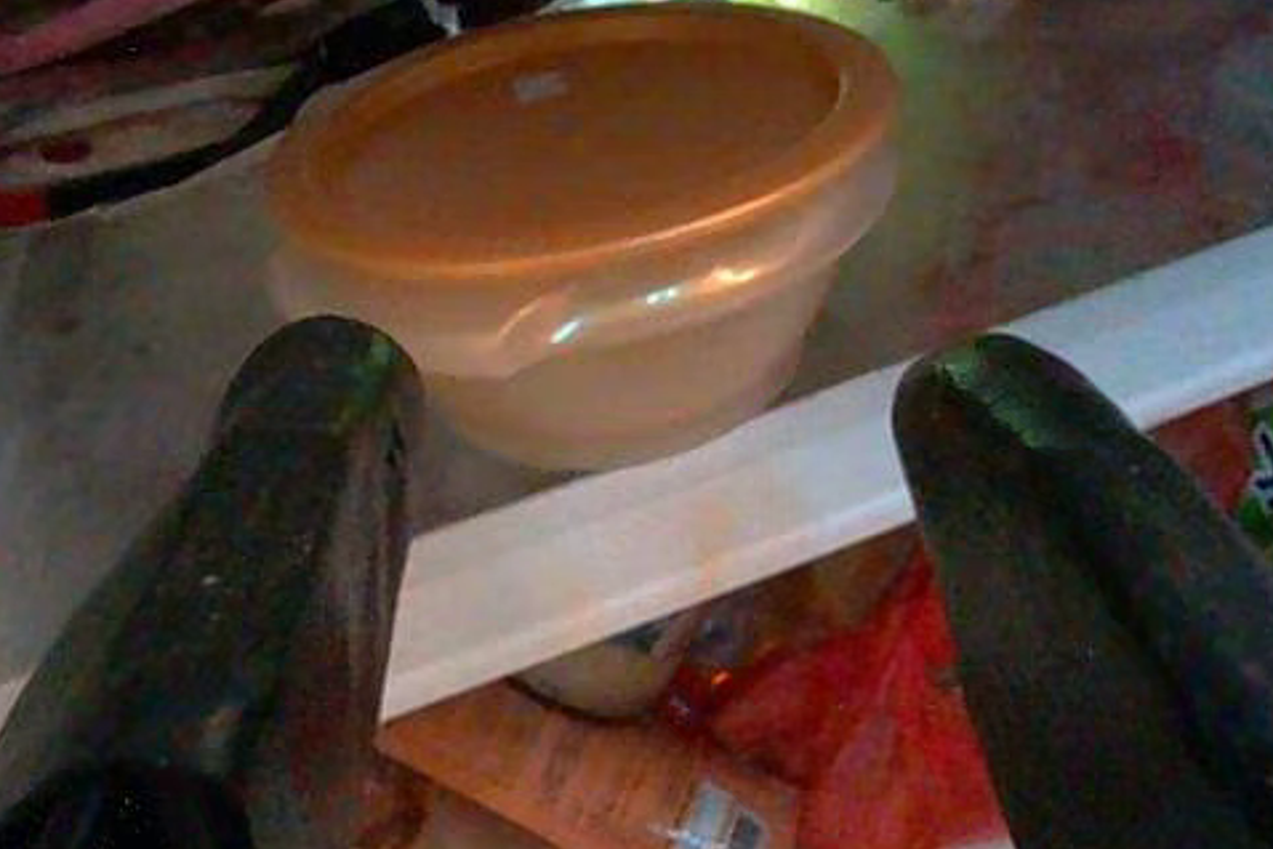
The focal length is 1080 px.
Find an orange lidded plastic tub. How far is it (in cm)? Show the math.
Pixel: (576, 230)
Endpoints: (274, 247), (868, 229)
Span in pixels = sqrt((868 - 274)^2 + (247 - 229)^2) = 594 px
Real span: about 11.1 cm
Distance from the camera = focal length * real span / span in pixels = 1080 * 11.1 / 594 = 20.2 cm
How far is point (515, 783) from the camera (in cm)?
32.4
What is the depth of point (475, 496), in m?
0.201
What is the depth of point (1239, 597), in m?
0.063
